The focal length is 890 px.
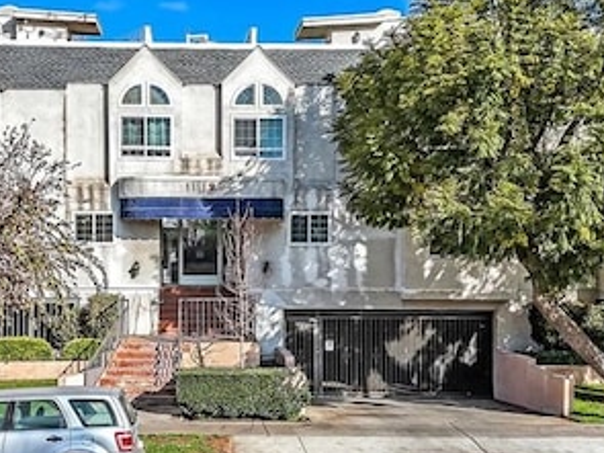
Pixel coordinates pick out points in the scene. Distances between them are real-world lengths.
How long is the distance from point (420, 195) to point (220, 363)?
7230 millimetres

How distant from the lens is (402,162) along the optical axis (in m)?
19.6

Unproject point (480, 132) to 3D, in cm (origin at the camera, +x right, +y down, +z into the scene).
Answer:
(349, -185, 1807)

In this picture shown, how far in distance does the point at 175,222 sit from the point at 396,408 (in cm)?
933

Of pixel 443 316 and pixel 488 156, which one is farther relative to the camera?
pixel 443 316

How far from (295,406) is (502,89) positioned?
312 inches

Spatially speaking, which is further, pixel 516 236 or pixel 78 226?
pixel 78 226

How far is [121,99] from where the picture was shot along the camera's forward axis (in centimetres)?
2650

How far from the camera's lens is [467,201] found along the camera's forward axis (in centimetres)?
1854

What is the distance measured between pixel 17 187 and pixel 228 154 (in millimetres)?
11152

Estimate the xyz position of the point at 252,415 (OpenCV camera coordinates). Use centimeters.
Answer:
(-108, 412, 1925)

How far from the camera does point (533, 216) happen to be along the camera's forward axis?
58.5 ft

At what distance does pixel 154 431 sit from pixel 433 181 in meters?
7.99

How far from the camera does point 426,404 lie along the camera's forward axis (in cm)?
2344

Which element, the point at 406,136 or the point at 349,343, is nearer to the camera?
the point at 406,136

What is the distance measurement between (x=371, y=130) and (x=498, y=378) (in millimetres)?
9508

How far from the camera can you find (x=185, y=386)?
19.1m

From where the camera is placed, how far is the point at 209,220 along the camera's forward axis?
27.0m

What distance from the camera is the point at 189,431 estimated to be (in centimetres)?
1764

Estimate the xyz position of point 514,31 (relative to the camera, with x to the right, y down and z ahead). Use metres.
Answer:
(4.30, -3.95, 18.79)

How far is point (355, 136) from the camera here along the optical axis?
20.6 meters
